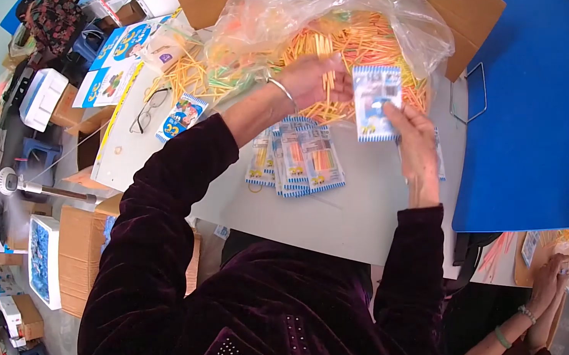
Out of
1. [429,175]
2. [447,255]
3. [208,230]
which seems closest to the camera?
[429,175]

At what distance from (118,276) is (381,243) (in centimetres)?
37.8

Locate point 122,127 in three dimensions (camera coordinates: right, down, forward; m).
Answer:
(-0.383, -0.129, 0.458)

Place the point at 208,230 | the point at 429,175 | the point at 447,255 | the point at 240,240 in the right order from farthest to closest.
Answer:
the point at 208,230 → the point at 240,240 → the point at 447,255 → the point at 429,175

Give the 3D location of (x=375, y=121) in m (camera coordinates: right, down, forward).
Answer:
(0.127, -0.080, 0.307)

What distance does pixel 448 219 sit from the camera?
1.149 feet

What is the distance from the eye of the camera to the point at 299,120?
1.239ft

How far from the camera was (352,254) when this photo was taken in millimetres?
358

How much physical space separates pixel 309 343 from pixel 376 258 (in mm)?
210

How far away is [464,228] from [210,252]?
1009 mm

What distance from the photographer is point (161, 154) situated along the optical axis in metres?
0.272

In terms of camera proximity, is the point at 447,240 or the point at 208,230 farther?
the point at 208,230

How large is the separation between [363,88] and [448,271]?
1.155 ft

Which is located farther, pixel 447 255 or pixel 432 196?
pixel 447 255

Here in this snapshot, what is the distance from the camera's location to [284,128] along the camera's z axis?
1.193 ft

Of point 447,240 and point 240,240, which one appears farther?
point 240,240

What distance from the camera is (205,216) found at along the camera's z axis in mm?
388

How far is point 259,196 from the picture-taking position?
391mm

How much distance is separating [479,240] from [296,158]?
1.320 ft

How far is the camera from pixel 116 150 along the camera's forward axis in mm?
443

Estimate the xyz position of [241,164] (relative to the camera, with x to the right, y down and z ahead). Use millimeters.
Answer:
(-73, -23, 404)

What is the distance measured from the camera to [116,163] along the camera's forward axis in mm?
436

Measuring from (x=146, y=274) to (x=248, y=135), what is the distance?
206 mm
